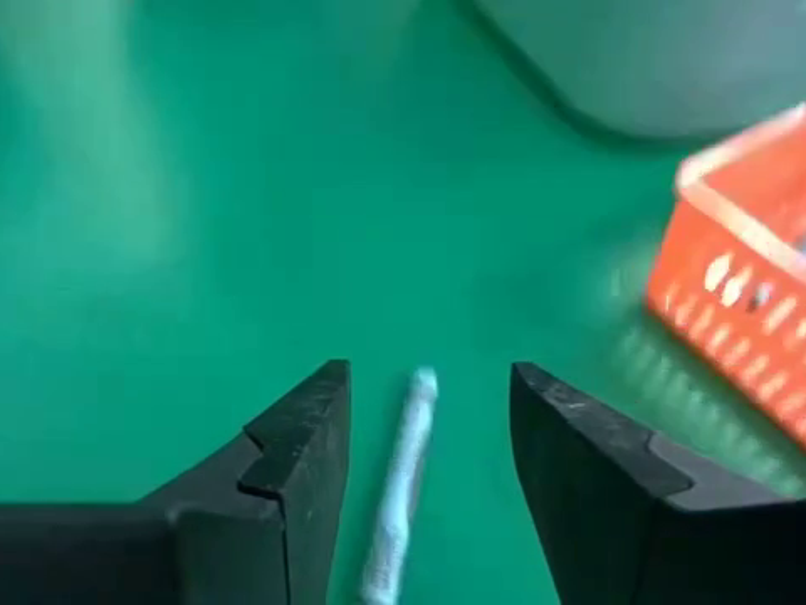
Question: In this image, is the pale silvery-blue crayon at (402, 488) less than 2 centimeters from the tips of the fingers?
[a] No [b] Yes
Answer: [a]

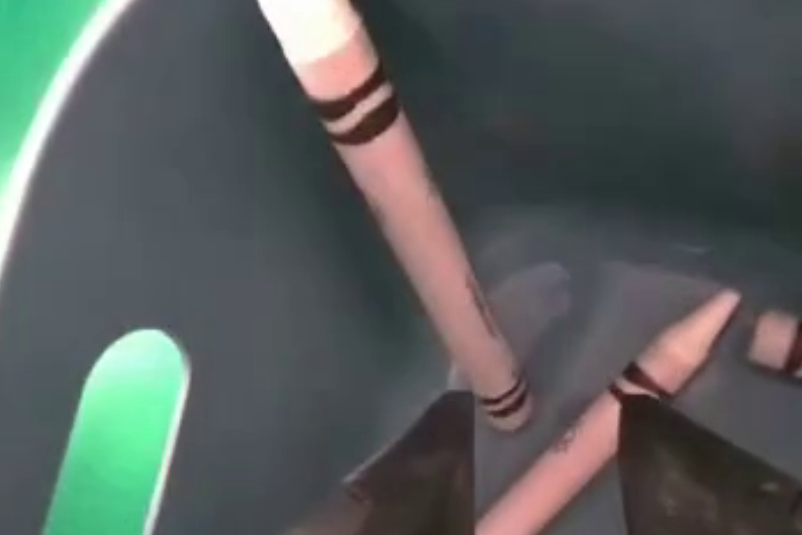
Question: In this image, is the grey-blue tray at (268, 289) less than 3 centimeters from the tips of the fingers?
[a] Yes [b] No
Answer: [b]

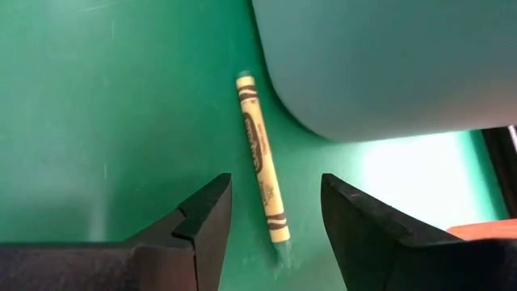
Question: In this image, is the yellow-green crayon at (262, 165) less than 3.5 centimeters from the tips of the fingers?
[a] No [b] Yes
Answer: [b]

